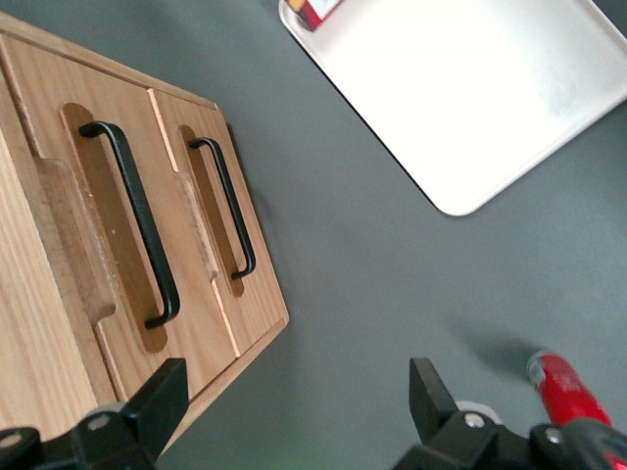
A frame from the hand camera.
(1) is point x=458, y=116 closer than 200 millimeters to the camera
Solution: Nope
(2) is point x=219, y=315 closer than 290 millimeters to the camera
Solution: Nope
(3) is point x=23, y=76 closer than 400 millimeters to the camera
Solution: Yep
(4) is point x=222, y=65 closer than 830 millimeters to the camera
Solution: Yep
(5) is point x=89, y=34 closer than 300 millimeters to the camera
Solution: Nope
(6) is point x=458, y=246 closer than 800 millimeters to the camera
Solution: Yep
